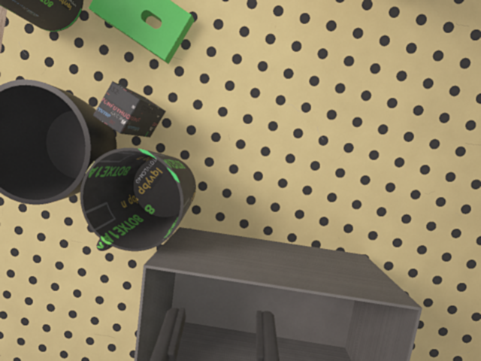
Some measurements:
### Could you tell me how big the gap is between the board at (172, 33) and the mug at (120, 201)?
Around 103 millimeters.

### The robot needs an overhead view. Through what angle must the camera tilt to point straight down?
Around 7 deg.

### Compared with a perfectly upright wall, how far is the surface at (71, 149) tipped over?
Around 90 deg.

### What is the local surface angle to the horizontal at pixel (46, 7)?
Around 90 deg.

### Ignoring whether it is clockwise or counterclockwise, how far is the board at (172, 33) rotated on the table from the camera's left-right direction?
Around 34 deg.

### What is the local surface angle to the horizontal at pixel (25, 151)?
Around 77 deg.

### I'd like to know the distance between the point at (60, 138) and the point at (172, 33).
Around 181 millimeters.

